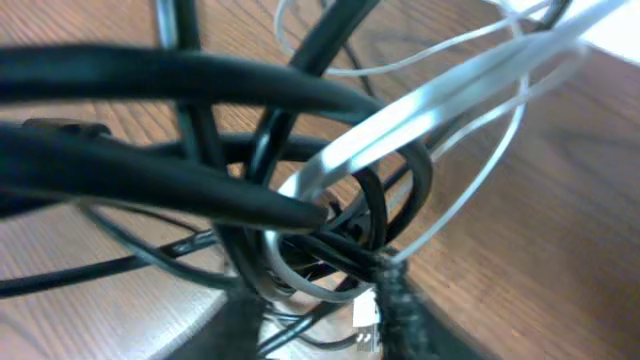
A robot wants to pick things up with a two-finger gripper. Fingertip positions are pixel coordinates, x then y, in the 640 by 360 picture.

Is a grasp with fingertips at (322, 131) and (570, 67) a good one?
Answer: No

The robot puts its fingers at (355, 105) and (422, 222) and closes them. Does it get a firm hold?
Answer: Yes

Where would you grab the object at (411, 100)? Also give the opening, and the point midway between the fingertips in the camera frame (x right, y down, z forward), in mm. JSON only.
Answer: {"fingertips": [[393, 97], [486, 184]], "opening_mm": 39, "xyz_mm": [37, -12, 98]}

